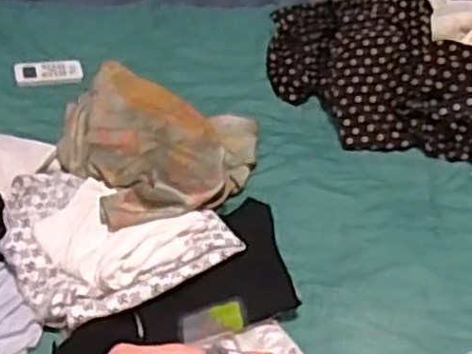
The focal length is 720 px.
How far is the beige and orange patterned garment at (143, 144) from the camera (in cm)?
119.3
